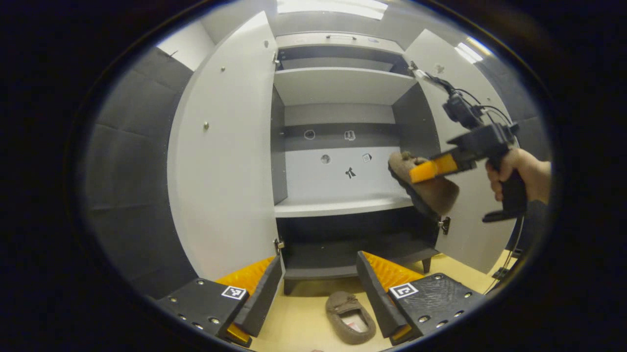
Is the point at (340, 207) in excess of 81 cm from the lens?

no

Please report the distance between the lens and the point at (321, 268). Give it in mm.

356 mm

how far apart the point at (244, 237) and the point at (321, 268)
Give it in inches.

10.4 in

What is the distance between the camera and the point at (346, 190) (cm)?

60.0 cm

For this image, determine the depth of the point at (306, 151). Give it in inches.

23.8 in

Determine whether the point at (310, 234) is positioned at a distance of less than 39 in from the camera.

yes

